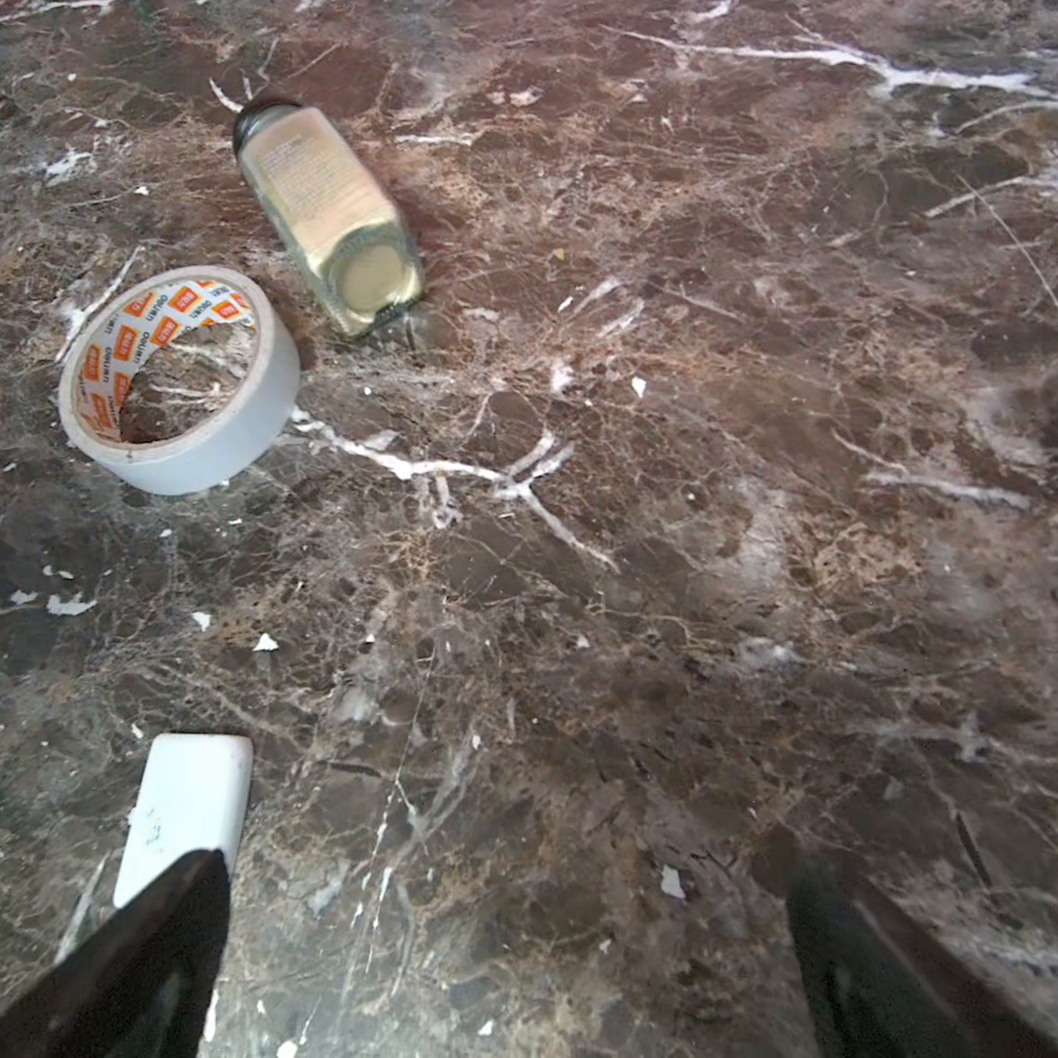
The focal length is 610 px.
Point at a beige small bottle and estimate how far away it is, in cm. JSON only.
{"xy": [328, 214], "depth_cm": 23.0}
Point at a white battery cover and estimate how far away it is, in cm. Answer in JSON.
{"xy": [189, 799], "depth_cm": 19.2}
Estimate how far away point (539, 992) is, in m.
0.164
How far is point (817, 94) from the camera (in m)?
0.278
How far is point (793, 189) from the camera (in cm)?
25.8
